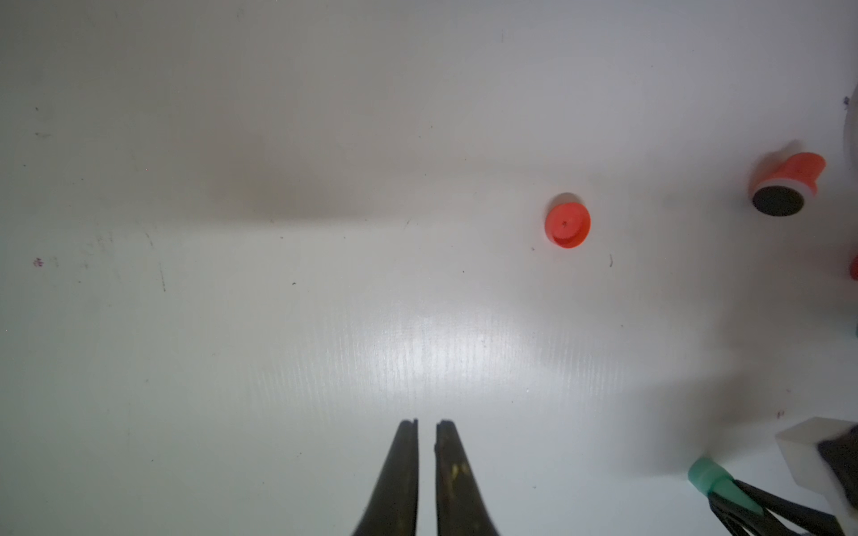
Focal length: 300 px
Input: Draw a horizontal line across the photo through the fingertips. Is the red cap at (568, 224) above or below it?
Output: above
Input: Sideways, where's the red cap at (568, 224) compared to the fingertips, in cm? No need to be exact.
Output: right 9 centimetres
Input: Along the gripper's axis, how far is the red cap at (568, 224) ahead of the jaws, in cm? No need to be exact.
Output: ~12 centimetres
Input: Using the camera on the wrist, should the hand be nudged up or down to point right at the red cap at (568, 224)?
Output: up
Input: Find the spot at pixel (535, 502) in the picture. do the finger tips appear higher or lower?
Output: higher
